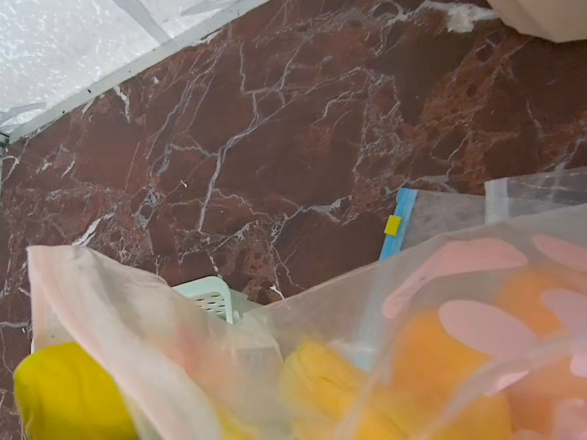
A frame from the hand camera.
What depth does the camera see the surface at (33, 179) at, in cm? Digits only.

62.2

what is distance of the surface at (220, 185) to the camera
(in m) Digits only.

0.453

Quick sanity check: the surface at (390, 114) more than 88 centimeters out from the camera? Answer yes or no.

no

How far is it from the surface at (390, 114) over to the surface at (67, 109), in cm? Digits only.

47.2

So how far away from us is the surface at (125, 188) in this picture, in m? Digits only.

0.518

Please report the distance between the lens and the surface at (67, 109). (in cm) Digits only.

61.9

